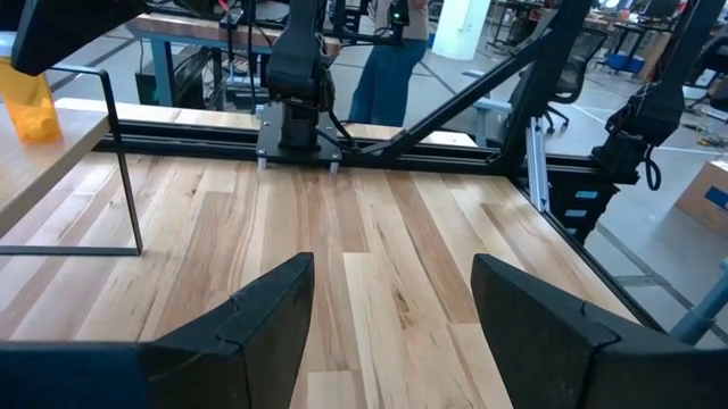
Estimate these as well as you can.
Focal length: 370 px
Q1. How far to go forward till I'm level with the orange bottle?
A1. 0.140 metres

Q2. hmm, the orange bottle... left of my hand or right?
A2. left

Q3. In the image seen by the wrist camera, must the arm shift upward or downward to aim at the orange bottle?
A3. up

